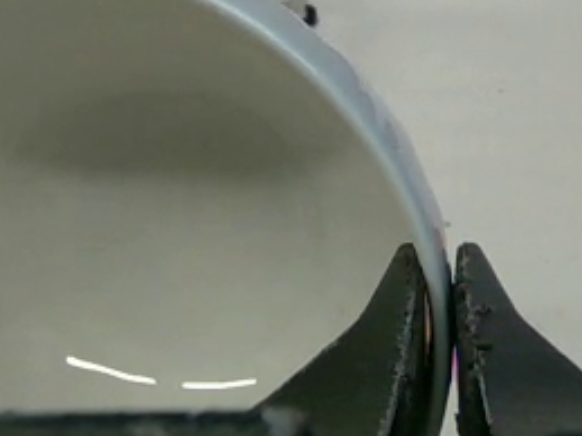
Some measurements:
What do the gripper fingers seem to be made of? Dark plastic or rubber
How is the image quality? Slightly blurry and low resolution
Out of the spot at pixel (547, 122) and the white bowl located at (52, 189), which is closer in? the white bowl located at (52, 189)
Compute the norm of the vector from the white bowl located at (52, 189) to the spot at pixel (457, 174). 39.3 centimetres
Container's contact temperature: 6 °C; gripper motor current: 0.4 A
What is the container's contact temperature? The container's contact temperature is 6 °C.
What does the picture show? Dark gripper fingers are closed on the rim of a round, pale bowl-like container on a light surface.
